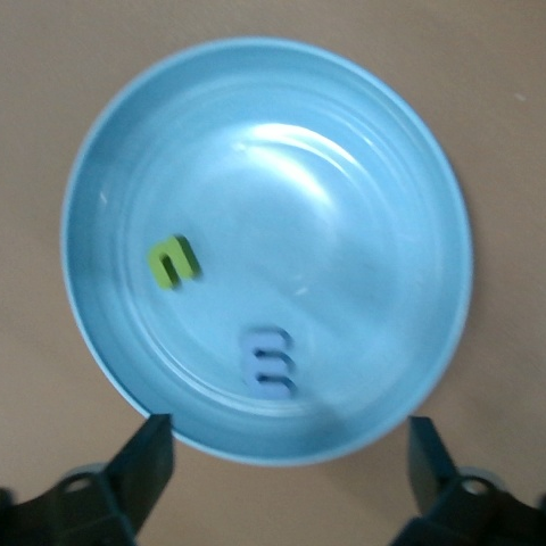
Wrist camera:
From this photo, how wide is the blue plate at pixel (428, 205)? In centimeters, please. Roughly is fine.

20

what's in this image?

A wrist-camera view looking down at a round blue plate on a tan surface, with a green letter and a pale blue letter on it and black gripper fingers at the bottom edge.

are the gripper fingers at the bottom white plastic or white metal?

Neither, the gripper fingers are black.

How far back from the lens is the pale blue letter at pixel (265, 361)? In centimeters, please. Roughly is fine.

23

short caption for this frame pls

Toy letters on a round plate

